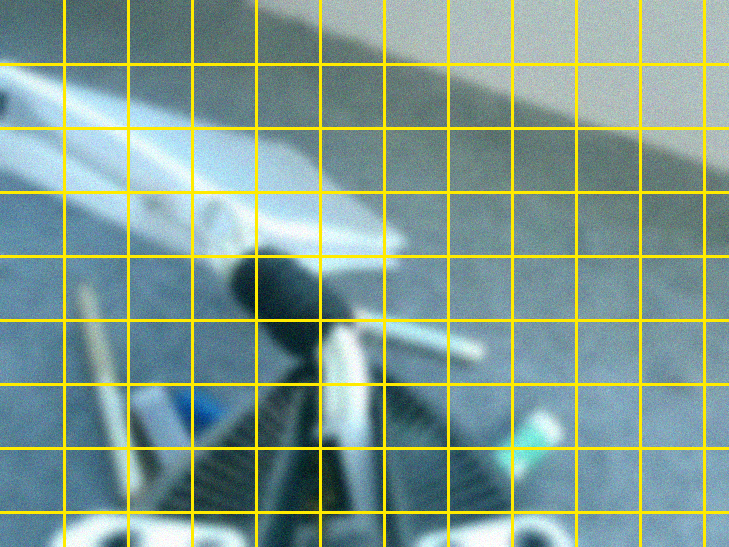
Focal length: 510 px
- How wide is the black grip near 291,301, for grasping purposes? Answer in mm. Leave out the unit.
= 17
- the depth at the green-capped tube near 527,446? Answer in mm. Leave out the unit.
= 266
